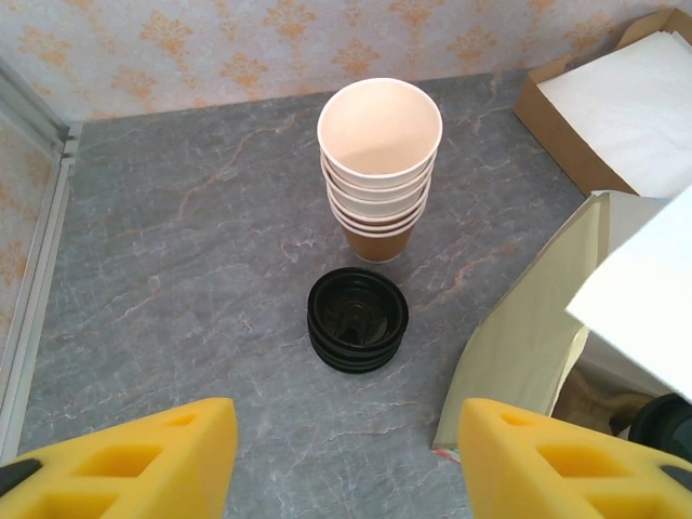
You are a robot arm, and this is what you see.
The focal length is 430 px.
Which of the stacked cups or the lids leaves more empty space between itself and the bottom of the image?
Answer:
The stacked cups
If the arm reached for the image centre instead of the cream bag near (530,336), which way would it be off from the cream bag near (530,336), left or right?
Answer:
Left
